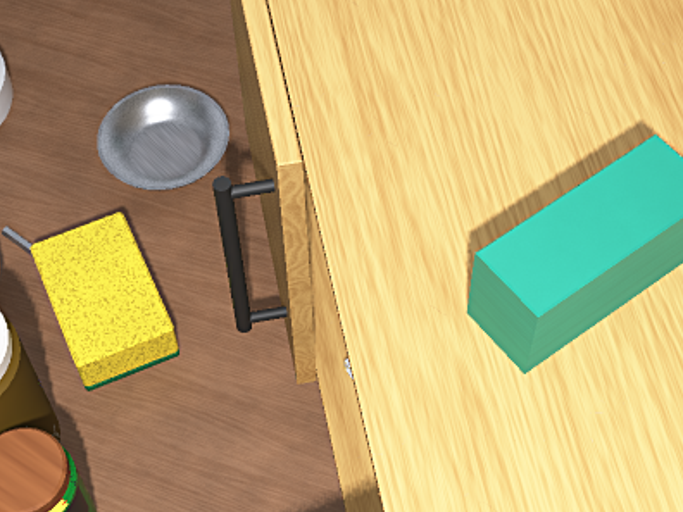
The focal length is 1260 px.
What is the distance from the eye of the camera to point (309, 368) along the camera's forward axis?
34.47 inches

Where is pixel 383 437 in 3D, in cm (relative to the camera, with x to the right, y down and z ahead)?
(2.0, 8.5, 59.0)

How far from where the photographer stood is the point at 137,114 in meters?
1.02

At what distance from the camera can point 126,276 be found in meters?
0.90

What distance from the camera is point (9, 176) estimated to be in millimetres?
1000

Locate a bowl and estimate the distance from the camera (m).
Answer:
(162,137), 1.014 m

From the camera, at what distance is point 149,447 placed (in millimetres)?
870

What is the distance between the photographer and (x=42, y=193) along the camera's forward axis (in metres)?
0.99

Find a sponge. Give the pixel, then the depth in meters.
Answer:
(106,300), 0.888 meters

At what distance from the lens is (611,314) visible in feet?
2.05

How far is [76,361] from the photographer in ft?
2.83
